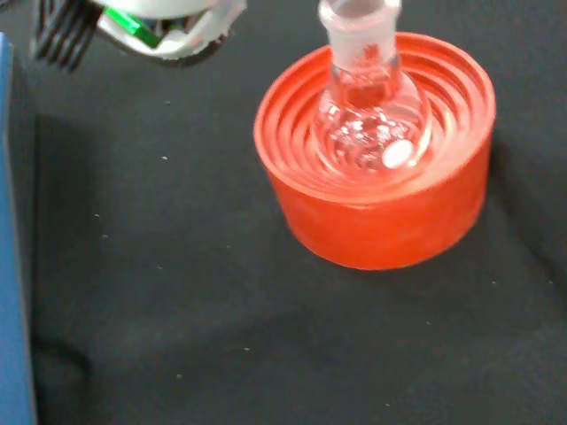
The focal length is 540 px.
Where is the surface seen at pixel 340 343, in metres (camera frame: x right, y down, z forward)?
(0.022, 0.051, 0.214)

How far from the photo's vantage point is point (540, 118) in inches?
10.08

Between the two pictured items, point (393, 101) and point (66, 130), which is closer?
point (393, 101)

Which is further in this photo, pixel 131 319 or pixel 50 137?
pixel 50 137

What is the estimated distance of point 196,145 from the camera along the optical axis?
0.301 m

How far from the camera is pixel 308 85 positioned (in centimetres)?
23.9

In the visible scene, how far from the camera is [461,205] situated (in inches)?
8.28

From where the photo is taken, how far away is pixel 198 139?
0.303m

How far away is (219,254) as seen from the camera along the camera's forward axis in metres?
0.253

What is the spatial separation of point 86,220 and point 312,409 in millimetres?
158

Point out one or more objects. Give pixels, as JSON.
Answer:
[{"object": "red ribbed ring stand", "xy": [382, 208]}, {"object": "small clear round-bottom flask", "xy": [370, 115]}]

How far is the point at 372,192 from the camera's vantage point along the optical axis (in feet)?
0.650

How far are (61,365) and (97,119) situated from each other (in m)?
0.159

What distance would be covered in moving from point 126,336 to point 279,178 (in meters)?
0.100

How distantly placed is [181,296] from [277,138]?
3.29 inches

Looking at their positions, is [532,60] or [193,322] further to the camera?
[532,60]

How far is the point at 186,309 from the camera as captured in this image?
0.786 ft

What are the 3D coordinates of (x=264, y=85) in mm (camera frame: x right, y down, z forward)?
(-13, -75, 317)
